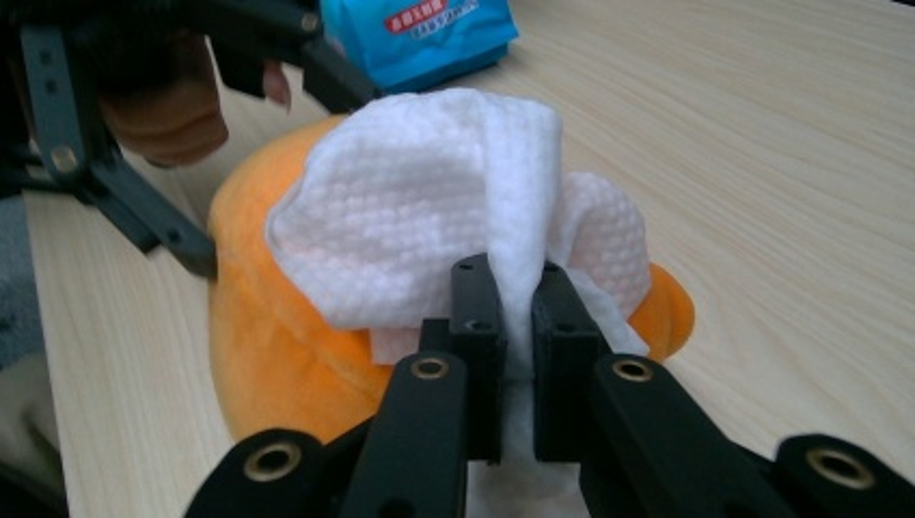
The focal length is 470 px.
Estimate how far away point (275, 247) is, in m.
0.101
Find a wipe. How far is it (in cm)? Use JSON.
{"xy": [421, 216], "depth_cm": 9.9}
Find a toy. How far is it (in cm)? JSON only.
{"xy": [270, 346], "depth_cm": 10.3}
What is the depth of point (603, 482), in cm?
6.9
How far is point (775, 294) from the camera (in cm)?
20.4
